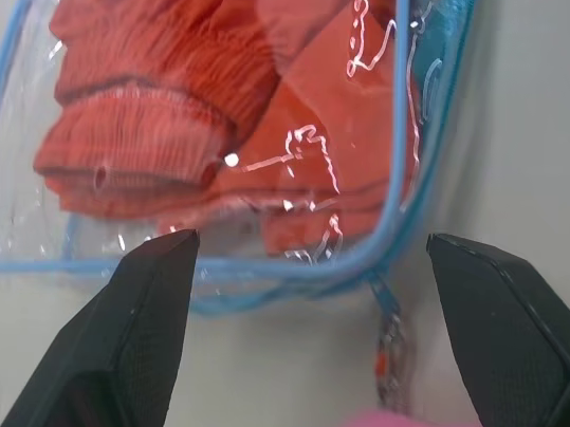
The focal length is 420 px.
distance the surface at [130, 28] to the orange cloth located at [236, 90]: 2.1in.
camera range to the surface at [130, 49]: 6.3in.
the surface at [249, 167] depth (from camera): 5.5in.
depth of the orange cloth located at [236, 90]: 5.8in.
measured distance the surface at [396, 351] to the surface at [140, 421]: 3.5in.
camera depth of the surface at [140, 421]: 2.5in.
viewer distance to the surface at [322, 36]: 5.6in.
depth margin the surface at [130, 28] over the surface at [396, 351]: 1.2in.
